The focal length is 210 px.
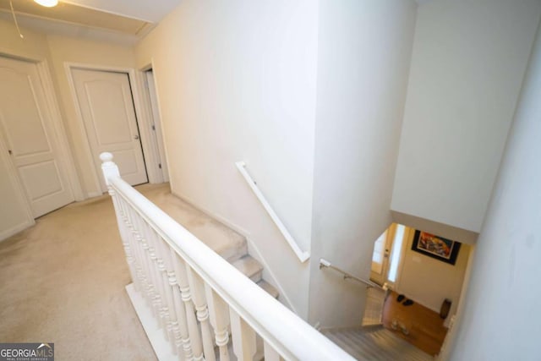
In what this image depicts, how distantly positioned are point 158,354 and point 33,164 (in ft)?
10.7

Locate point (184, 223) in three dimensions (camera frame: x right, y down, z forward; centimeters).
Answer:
(-103, 52, 248)

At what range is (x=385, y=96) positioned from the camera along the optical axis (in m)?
2.10

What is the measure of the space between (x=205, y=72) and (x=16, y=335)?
2.46m

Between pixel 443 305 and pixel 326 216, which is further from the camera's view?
pixel 443 305

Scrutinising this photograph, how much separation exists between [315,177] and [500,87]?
216 centimetres

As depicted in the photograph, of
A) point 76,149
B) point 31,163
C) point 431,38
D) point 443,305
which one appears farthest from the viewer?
point 443,305

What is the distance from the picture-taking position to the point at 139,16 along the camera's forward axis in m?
2.44

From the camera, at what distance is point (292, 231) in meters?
1.75

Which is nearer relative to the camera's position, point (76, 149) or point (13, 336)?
point (13, 336)

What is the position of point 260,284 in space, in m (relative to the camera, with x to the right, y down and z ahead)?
(-0.10, 1.07, 2.14)

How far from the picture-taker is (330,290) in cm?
217

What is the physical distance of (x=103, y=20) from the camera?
2.58 metres

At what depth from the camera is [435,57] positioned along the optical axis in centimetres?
228

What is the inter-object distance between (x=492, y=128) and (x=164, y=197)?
4222mm

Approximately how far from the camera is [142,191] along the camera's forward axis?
3.62 meters

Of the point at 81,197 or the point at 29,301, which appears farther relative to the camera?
the point at 81,197

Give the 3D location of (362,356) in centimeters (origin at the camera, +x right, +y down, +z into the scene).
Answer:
(102, 195, 230)

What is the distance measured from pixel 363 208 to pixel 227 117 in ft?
5.79

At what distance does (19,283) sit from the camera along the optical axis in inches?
70.0

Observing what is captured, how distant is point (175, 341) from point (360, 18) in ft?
7.84

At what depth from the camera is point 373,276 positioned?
5961 millimetres

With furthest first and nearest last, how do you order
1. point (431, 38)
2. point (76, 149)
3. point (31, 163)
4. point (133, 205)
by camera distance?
point (76, 149) → point (31, 163) → point (431, 38) → point (133, 205)
